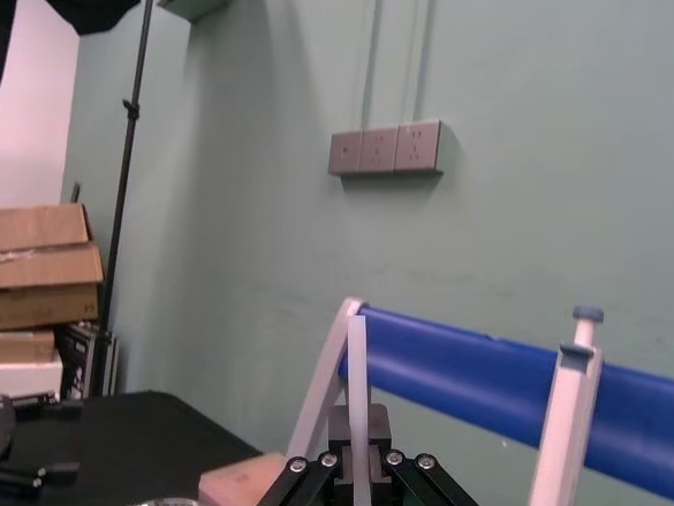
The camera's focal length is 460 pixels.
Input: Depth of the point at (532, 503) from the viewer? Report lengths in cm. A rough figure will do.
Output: ~27 centimetres
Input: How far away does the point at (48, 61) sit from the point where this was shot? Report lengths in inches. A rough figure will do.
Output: ~88 inches
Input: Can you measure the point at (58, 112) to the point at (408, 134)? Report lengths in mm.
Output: ~2203 millimetres
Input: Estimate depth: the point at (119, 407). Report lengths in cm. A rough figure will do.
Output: ~76 centimetres
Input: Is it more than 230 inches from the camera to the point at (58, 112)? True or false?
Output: False
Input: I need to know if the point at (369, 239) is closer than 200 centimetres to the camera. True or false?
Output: True
